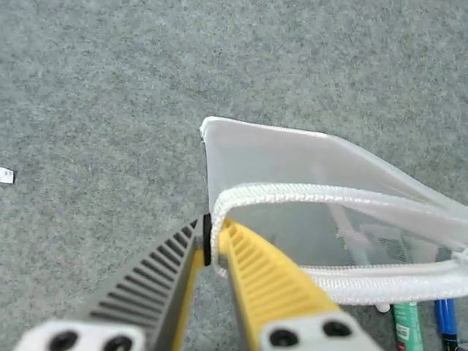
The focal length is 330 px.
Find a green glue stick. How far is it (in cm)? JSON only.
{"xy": [406, 325], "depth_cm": 30.4}
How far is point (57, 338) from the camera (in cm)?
6.8
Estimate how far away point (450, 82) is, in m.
0.343
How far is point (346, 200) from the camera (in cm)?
14.2
